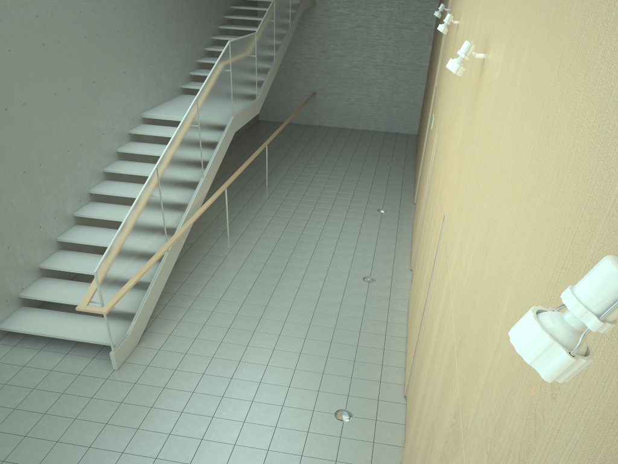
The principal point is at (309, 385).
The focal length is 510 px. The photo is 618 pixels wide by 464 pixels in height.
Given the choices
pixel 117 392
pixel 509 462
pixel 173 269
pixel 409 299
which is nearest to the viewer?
pixel 509 462

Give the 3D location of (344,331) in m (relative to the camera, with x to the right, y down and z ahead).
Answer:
(0.45, -0.68, 6.47)

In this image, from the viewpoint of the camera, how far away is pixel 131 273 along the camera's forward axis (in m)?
5.67

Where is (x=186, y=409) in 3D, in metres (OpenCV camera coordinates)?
(-1.24, 0.25, 5.20)

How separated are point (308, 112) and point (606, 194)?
15.8m

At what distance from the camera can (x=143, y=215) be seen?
575 centimetres

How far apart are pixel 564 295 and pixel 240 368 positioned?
16.9ft

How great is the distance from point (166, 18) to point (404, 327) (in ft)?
23.0

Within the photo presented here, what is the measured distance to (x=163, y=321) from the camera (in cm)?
646

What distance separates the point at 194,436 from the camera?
491cm

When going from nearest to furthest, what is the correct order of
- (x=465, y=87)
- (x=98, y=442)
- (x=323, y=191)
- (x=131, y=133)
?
(x=465, y=87)
(x=98, y=442)
(x=131, y=133)
(x=323, y=191)

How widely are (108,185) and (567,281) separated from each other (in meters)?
7.67

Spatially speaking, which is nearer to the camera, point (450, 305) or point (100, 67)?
point (450, 305)

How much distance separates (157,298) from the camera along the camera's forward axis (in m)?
6.39

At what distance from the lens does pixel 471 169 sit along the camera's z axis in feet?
9.82

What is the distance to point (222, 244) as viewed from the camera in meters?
8.34

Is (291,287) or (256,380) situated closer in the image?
(256,380)

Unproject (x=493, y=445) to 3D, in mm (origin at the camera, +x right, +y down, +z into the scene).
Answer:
(585, 190, 1627)

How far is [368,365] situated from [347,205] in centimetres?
525

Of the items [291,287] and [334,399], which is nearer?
[334,399]

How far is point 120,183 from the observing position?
24.8ft

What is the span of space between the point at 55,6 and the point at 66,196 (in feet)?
6.96

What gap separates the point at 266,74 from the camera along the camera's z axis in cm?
982
